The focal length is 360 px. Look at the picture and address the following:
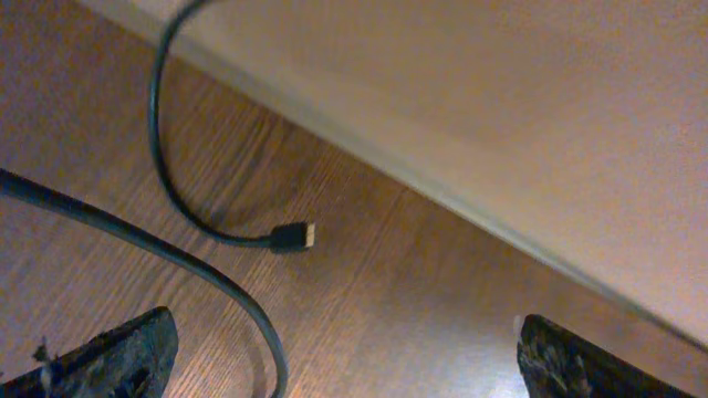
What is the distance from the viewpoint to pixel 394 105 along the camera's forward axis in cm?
16.9

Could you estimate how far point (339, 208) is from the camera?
8.84 inches

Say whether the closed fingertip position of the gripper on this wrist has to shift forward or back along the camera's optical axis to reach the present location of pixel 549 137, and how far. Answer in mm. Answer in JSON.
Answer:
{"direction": "forward", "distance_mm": 36}

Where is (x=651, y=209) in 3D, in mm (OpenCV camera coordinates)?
(113, 4, 134)

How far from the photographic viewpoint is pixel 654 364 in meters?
0.212

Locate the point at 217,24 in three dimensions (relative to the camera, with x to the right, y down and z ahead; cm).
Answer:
(-7.3, -9.5, 19.4)

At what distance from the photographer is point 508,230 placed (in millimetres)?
220

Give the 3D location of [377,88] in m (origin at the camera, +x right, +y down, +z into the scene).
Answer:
(0.012, -0.050, 0.164)

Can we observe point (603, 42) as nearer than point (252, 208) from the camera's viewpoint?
Yes

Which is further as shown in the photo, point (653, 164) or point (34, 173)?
point (34, 173)

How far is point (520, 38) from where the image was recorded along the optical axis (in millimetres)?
102

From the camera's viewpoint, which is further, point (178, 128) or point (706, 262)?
point (178, 128)

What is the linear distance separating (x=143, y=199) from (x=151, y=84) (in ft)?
0.246

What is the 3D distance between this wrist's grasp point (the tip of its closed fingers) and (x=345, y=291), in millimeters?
121

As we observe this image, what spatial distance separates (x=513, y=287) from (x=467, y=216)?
0.051 m

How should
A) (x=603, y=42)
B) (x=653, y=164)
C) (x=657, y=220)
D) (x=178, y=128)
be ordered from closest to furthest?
(x=603, y=42)
(x=653, y=164)
(x=657, y=220)
(x=178, y=128)

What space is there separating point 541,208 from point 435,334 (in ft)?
0.307

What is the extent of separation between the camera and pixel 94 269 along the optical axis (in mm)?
211

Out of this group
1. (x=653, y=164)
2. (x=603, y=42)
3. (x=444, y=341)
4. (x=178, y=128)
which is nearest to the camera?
(x=603, y=42)

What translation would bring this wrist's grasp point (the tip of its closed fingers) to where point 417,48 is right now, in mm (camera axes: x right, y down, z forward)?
(24, -89, 33)

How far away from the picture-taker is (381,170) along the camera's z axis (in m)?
0.231

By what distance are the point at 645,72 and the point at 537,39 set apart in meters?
0.027

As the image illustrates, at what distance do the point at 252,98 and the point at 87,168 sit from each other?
11.2 cm

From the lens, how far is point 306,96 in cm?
21.0

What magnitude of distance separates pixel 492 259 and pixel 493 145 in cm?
9.5

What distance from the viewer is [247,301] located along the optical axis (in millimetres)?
209

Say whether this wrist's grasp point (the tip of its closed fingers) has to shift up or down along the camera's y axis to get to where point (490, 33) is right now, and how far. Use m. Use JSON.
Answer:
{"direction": "up", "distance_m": 0.084}
